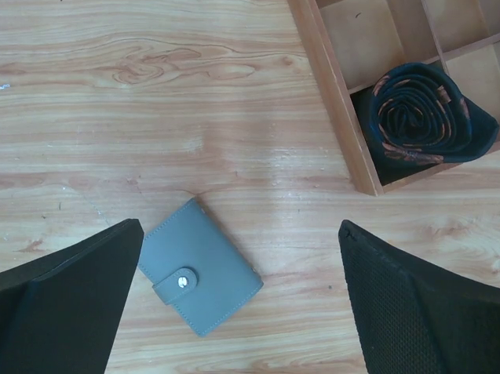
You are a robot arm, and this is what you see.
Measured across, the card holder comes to 102 millimeters.
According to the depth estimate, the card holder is 298 millimeters from the camera.
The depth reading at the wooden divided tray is 316 millimeters.
